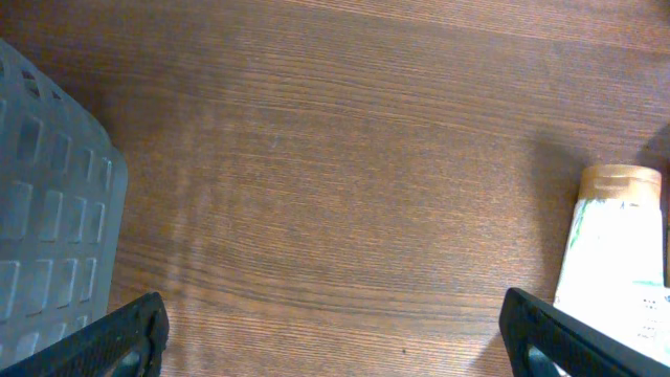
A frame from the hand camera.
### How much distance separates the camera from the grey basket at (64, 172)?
0.199 meters

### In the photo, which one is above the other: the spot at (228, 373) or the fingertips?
the fingertips

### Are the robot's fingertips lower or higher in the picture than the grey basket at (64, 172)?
lower

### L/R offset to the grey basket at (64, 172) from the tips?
0.161 meters left

